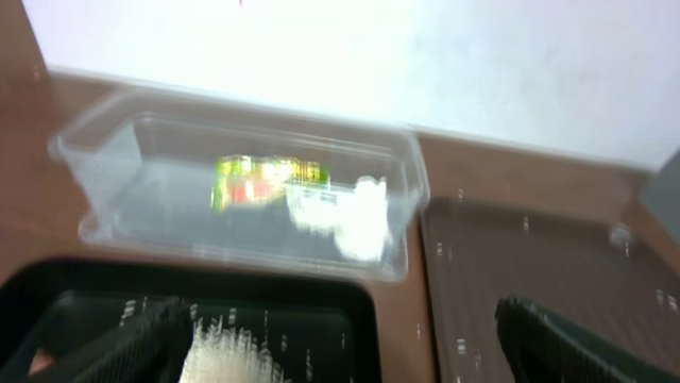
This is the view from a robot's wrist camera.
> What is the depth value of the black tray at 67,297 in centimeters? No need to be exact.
approximately 29 centimetres
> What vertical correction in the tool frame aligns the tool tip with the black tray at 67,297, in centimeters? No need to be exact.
13 centimetres down
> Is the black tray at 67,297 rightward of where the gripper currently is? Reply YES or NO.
NO
